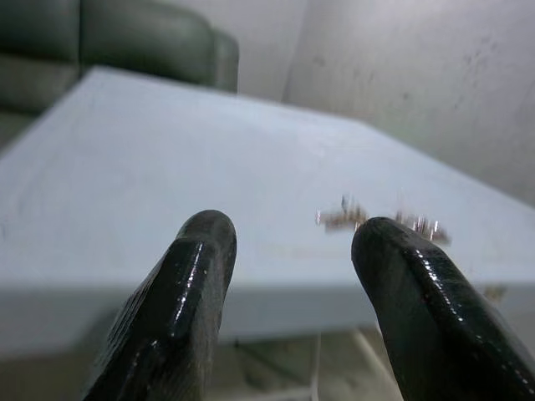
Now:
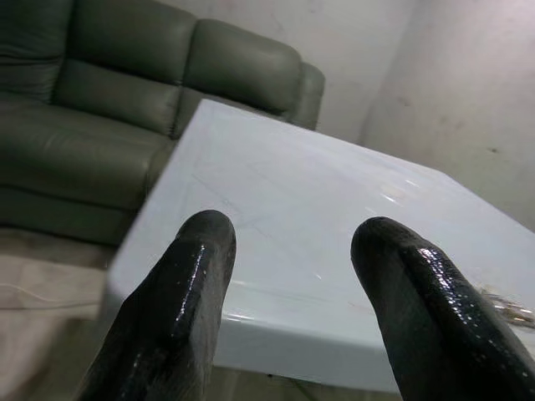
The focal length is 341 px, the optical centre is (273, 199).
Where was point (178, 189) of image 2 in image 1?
[45, 159]
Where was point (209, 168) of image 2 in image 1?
[93, 136]
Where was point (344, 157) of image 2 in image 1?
[261, 116]
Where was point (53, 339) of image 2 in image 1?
out of view
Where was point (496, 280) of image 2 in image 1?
[412, 209]
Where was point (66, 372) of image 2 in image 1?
out of view
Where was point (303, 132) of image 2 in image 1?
[215, 96]
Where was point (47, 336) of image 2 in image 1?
out of view
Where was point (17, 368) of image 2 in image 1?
out of view
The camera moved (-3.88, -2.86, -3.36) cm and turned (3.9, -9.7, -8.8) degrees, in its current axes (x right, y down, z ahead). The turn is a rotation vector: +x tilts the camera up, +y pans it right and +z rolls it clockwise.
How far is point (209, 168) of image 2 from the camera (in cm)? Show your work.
Same point in image 1: (93, 136)
Lens distortion: small
Without the rotation = (93, 136) rotated by (-3.9, 9.7, 8.8) degrees = (172, 143)
Disparity in x = 172 - 209 = -37 px
Pixels from centre = 172 - 273 = -101 px
Depth = (focal length × move right - pixels from centre × move ahead) / disparity = (341 × (-3.88) - (-101) × (-3.36)) / (-37) = (-1323.08 - 339.36) / (-37) = -1662.44 / (-37) = 44.9 cm
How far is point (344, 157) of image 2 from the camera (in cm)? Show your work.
Same point in image 1: (261, 116)
Lens distortion: small
Without the rotation = (261, 116) rotated by (-3.9, 9.7, 8.8) degrees = (330, 143)
Disparity in x = 330 - 344 = -14 px
Pixels from centre = 330 - 273 = 57 px
Depth = (focal length × move right - pixels from centre × move ahead) / disparity = (341 × (-3.88) - 57 × (-3.36)) / (-14) = (-1323.08 - (-191.52)) / (-14) = -1131.56 / (-14) = 80.8 cm
